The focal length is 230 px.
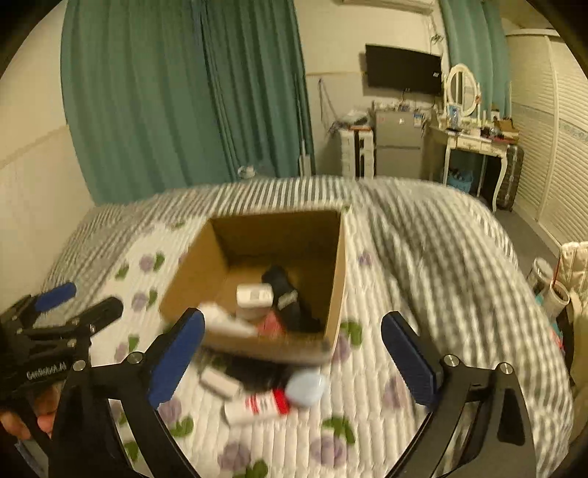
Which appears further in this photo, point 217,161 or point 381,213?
point 217,161

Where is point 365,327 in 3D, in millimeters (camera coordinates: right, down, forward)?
(96, 109, 281)

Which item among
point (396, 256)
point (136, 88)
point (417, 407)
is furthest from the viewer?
point (136, 88)

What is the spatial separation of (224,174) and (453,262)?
2252 mm

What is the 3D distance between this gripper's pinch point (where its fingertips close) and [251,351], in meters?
0.156

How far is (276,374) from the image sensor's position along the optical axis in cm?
25.0

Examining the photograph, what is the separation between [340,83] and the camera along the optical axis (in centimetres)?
160.2

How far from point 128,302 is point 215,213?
30.6cm

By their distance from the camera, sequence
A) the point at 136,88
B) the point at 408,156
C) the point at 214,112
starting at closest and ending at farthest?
1. the point at 136,88
2. the point at 408,156
3. the point at 214,112

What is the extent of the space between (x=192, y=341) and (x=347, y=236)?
362 millimetres

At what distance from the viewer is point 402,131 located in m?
1.467

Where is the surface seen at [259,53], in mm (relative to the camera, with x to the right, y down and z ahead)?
(-318, -1799, 1518)

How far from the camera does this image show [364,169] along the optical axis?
1.674m

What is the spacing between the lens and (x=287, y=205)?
0.529m

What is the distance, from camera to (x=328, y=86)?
1.643m

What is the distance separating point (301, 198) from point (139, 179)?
1.158m

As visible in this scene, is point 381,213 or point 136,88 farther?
point 136,88

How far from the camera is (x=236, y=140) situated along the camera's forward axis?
208.7cm

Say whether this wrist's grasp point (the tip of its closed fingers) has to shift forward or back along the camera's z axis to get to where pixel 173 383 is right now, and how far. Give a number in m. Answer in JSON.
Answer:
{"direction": "back", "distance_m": 0.061}

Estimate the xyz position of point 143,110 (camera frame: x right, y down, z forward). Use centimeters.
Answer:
(-93.7, -84.8, 98.9)

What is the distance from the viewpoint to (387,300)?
294mm

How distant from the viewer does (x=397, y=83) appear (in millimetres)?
1454

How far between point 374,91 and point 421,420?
219.4cm

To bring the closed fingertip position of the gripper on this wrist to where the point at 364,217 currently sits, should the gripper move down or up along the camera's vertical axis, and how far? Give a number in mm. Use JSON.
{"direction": "up", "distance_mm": 95}

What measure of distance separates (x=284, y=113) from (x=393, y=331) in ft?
7.377

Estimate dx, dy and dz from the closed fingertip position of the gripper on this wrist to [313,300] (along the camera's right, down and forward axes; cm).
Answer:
(2.8, 4.4, 20.1)

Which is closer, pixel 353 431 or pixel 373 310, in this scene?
pixel 353 431
